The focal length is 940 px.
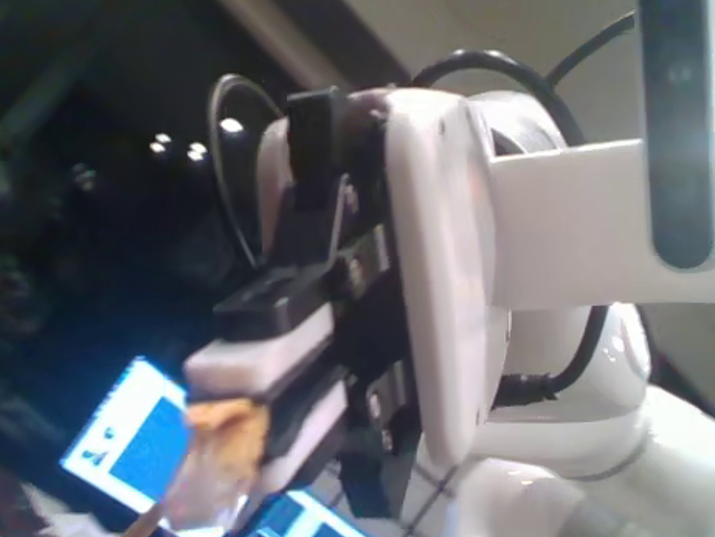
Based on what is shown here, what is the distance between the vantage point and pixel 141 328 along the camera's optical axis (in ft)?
9.427

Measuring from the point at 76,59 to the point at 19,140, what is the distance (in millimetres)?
297

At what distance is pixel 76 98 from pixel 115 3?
0.967 ft

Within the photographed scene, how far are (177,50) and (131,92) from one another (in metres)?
0.189

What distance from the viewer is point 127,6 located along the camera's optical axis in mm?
2752

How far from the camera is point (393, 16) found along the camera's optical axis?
2.302 metres

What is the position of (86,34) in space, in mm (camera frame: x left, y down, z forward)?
(804, -689, 2816)

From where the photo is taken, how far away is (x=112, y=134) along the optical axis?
2850mm

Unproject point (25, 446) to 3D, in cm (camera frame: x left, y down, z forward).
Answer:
(77.8, 41.6, 217.8)

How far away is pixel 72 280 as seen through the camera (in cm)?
280.3

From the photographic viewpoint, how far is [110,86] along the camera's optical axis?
2.826 m

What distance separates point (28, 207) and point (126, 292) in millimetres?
377

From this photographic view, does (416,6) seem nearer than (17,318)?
Yes

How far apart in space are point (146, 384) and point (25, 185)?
110.7 cm

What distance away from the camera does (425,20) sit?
2354 mm

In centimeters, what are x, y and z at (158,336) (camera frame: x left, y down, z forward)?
(61.4, 20.8, 289.3)

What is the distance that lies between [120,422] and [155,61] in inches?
52.21

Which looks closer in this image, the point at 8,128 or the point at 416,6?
the point at 416,6

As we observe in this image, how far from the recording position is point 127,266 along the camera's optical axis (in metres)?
2.872

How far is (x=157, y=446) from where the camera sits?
1927mm
